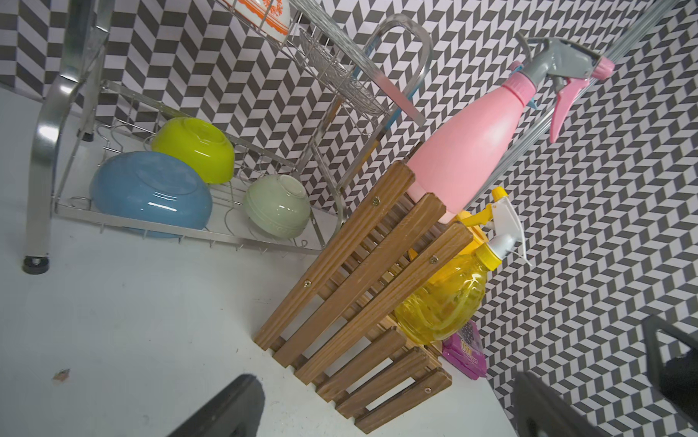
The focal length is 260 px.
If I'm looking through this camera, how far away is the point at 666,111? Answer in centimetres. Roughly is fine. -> The depth of the point at 666,111 is 58 centimeters.
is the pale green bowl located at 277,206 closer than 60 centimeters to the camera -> yes
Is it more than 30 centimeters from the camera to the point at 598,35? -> yes
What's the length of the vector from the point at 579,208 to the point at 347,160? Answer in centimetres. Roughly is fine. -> The real-world distance between the point at 579,208 and the point at 347,160 is approximately 64 centimeters.
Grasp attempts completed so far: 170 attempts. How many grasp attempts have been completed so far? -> A total of 170 grasp attempts have been completed so far.
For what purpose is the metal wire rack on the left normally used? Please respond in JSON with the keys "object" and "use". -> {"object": "metal wire rack", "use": "holding and draining washed dishes"}
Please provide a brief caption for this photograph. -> Kitchen counter with dish rack and bottles
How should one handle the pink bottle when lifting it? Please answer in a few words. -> Keep it upright; avoid squeezing the trigger.
